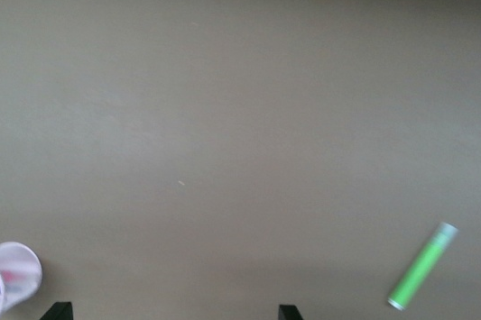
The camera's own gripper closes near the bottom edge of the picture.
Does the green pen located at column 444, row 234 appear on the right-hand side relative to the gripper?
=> Yep.
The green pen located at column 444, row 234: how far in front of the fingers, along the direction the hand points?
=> About 292 mm.
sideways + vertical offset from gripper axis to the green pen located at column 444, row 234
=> 336 mm right / 40 mm down.
